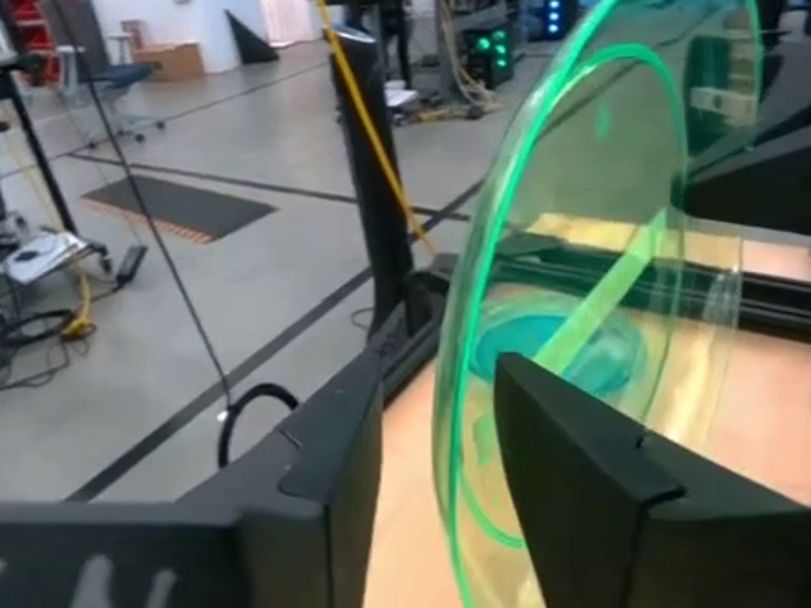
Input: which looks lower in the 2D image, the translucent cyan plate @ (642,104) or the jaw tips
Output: the jaw tips
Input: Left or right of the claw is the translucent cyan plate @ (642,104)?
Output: right
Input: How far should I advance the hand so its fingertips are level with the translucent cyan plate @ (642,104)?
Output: 0.069 metres
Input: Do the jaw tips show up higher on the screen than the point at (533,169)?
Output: no
